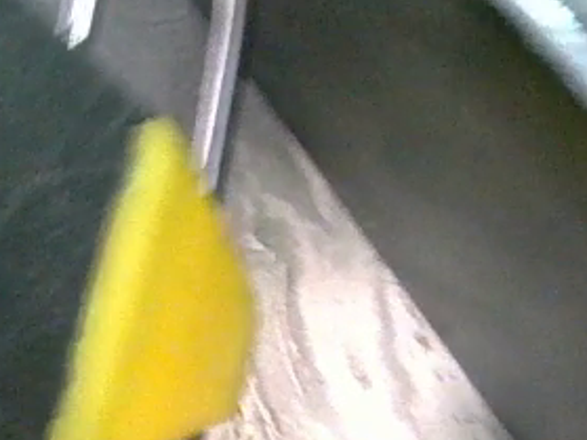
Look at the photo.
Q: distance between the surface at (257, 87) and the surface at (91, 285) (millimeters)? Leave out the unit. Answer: 99
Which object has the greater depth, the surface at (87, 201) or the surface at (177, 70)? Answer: surface at (177, 70)
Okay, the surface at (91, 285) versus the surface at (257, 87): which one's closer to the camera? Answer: surface at (91, 285)
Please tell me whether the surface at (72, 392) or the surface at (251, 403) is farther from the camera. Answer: surface at (251, 403)
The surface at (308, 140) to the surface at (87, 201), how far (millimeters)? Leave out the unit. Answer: 85
